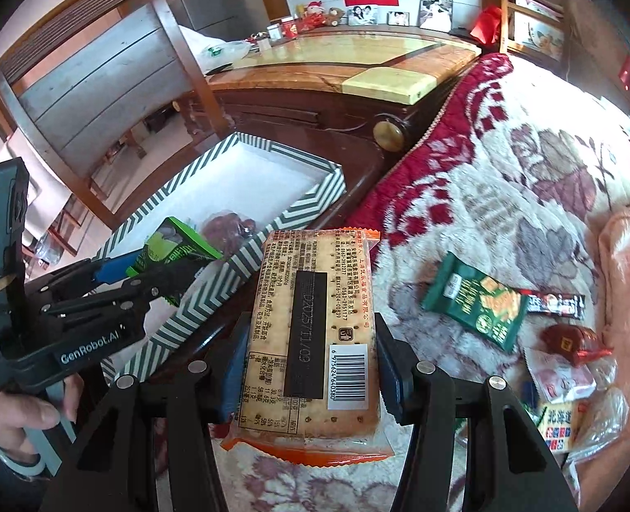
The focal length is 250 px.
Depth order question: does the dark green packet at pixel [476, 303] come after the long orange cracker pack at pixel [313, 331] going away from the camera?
yes
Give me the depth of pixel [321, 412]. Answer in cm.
8.3 centimeters
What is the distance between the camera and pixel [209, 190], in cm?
34.0 centimeters
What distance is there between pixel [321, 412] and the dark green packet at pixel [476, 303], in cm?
15.7 centimeters
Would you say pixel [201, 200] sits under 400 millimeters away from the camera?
yes
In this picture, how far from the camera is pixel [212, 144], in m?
0.445 meters
